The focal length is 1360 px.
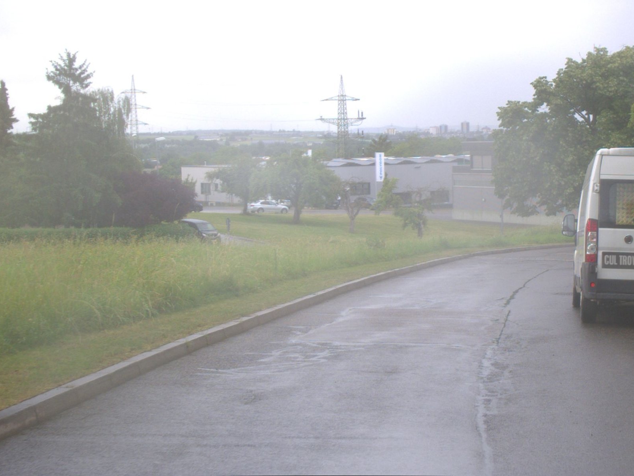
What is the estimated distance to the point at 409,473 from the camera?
819cm

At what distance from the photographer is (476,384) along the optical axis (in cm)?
1249

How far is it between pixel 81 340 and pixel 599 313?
8.40 m

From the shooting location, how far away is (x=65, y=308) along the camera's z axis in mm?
14534

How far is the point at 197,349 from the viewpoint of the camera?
48.3ft

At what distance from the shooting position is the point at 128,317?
16.6 m

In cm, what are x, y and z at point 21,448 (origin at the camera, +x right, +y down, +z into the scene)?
(-194, 137, 890)

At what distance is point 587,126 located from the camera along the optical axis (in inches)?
2564

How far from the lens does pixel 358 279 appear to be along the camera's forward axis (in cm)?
2804

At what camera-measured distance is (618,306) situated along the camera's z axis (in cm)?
1920

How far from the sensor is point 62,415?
1017 cm

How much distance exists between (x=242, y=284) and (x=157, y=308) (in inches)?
200

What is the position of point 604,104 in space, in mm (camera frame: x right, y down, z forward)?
(13811, -6346, 65113)

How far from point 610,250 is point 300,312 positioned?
193 inches

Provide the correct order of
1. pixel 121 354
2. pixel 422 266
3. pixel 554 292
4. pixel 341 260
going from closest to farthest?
pixel 121 354
pixel 554 292
pixel 341 260
pixel 422 266

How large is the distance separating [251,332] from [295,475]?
9.51 metres

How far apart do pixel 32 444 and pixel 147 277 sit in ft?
34.5

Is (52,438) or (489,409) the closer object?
(52,438)

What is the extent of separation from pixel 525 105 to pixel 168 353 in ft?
175

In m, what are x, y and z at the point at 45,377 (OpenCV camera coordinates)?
(-2.30, 1.17, 11.52)

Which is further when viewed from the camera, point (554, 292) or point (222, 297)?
point (554, 292)

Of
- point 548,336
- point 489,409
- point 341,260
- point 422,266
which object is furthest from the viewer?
point 422,266

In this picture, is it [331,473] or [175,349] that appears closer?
[331,473]
